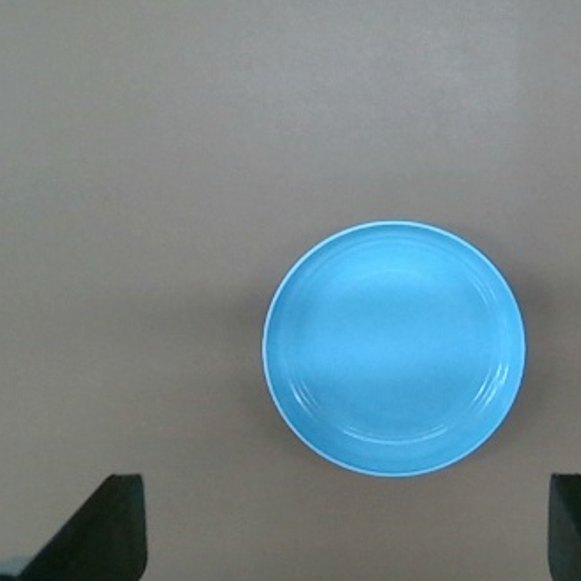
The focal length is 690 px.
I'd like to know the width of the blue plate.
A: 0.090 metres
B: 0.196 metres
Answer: B: 0.196 metres
